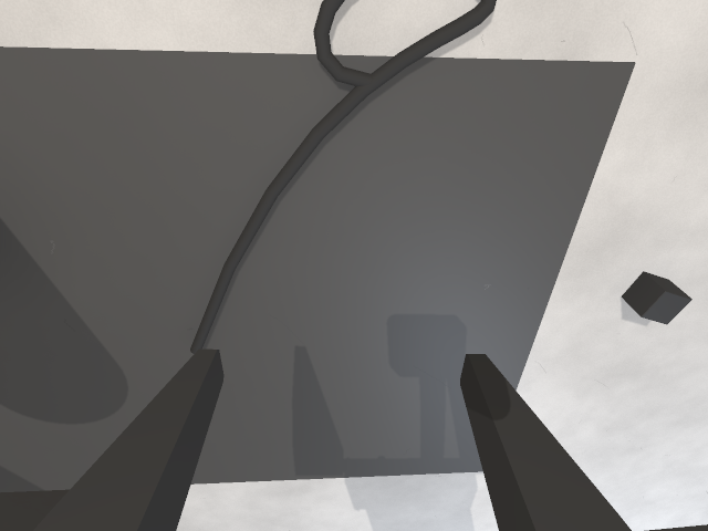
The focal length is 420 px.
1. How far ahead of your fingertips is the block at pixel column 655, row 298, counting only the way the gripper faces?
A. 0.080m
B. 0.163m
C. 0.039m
A.
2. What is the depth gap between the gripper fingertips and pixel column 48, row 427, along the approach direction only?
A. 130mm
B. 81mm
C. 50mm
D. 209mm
B.
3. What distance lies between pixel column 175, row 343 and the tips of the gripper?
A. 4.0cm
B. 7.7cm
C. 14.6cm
C.
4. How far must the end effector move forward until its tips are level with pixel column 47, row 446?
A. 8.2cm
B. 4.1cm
A.
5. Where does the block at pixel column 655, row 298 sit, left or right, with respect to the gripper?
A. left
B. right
B.
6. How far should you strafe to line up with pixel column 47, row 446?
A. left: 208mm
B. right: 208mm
A.
